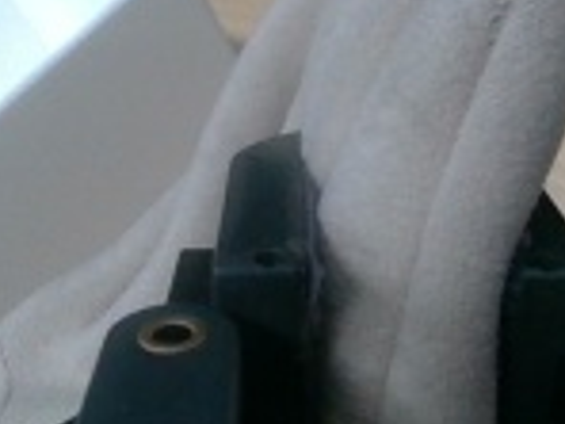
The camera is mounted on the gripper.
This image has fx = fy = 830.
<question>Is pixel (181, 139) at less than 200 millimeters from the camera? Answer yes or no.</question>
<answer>No.</answer>
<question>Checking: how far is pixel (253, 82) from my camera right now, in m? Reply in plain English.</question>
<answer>From the viewpoint of this photo, pixel (253, 82) is 0.137 meters away.</answer>
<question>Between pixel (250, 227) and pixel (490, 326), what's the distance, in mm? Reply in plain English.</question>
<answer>Going straight from pixel (250, 227) to pixel (490, 326) covers 26 millimeters.</answer>
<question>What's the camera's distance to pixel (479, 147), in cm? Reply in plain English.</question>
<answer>The estimated depth of pixel (479, 147) from the camera is 8.1 centimeters.</answer>
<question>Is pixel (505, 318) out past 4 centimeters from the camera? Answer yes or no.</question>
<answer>Yes.</answer>
